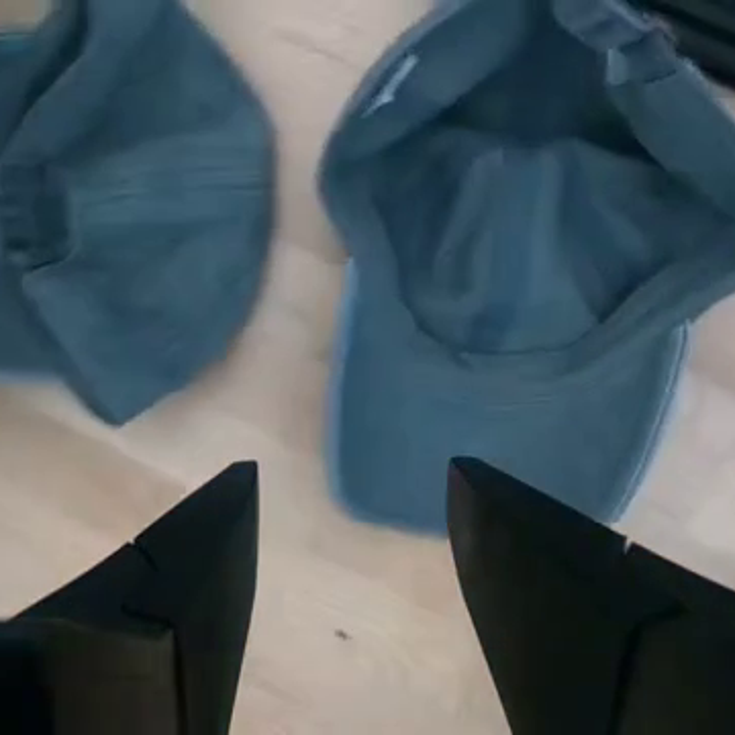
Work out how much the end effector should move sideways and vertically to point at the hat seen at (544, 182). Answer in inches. 4.3 in right and 1.2 in up
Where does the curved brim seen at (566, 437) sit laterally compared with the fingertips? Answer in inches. 4.8 in right
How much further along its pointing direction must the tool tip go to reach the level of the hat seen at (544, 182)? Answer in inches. 8.6 in
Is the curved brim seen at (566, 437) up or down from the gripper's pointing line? down
